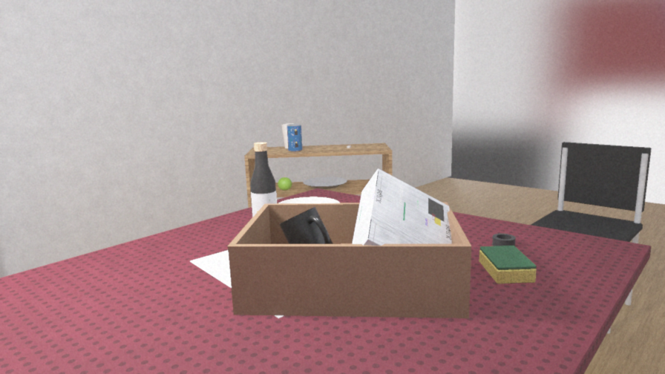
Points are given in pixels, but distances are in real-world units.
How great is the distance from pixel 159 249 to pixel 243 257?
0.434 meters

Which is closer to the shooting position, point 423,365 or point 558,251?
point 423,365

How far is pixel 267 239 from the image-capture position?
98.5cm

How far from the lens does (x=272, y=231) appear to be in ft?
3.312

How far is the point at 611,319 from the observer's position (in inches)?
29.77

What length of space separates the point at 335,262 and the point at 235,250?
160 millimetres

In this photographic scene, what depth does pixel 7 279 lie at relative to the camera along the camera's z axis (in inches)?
37.87

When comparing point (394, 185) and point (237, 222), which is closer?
point (394, 185)

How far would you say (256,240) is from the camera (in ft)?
2.936

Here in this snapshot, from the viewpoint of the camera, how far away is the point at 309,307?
76.7 cm

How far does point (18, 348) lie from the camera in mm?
706

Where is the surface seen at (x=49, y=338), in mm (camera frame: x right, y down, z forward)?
(-437, 233, 732)

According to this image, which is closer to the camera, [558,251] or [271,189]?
[558,251]

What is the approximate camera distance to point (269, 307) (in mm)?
774

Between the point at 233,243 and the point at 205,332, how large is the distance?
0.464ft

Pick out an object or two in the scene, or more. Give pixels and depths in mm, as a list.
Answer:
- sponge (507, 264): 868 mm

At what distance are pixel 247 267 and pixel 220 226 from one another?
0.528m

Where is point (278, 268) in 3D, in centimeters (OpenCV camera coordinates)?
(-8.6, 13.1, 75.7)
